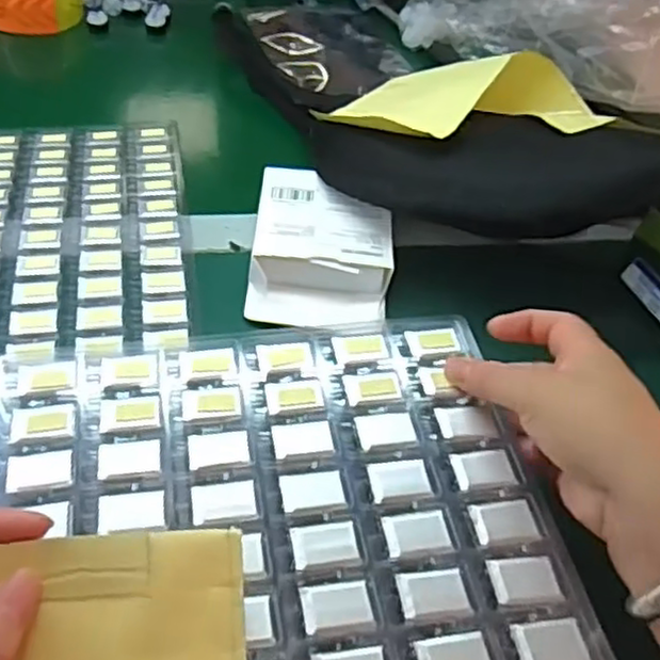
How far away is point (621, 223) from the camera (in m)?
0.562

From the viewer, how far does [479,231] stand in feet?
1.923

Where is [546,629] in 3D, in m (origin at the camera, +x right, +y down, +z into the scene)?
(0.090, 0.124, 0.336)

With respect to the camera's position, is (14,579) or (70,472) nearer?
(14,579)

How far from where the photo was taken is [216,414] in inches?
14.91

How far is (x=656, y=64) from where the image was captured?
131.2 cm

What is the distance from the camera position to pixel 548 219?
1.861ft

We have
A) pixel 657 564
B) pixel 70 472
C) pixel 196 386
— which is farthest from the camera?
pixel 196 386

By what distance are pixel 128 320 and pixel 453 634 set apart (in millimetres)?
272

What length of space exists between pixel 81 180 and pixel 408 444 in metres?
0.343

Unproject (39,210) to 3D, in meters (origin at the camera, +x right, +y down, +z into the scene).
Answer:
(-0.221, -0.091, 0.527)

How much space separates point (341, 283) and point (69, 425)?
21.6 cm

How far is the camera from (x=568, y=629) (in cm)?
33.8

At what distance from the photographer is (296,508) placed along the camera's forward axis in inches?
13.92

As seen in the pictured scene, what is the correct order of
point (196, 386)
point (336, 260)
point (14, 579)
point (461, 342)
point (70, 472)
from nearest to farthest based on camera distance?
1. point (14, 579)
2. point (70, 472)
3. point (196, 386)
4. point (461, 342)
5. point (336, 260)

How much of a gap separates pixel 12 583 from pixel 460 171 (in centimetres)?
41.1

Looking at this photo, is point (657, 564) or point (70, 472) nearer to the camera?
point (657, 564)

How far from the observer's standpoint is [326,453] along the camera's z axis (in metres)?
0.373

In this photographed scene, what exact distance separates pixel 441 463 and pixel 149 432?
0.147 m

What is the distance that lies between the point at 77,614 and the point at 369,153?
377mm

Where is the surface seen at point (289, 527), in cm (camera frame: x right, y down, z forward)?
(-2.0, 8.8, 34.7)

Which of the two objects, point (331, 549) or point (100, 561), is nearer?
point (100, 561)

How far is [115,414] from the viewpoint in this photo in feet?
1.216
